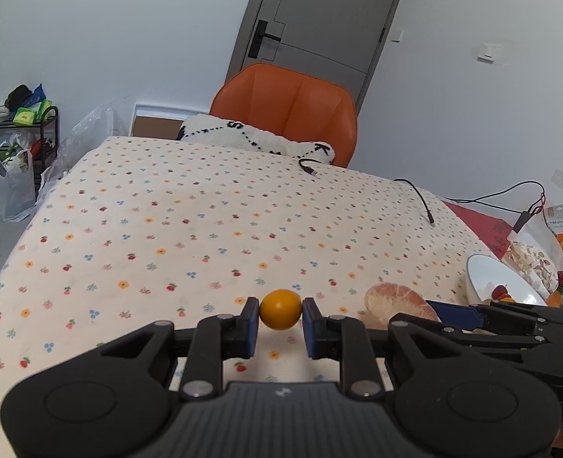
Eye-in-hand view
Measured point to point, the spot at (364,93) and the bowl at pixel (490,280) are 166.9 centimetres apart.
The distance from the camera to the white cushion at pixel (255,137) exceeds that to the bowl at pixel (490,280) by 48.8 centimetres.
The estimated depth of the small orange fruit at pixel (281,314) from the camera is 14.4 centimetres.
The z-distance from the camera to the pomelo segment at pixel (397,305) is 19.0 centimetres.
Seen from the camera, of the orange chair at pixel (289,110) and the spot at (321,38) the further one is the spot at (321,38).
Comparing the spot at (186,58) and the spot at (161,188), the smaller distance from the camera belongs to the spot at (161,188).
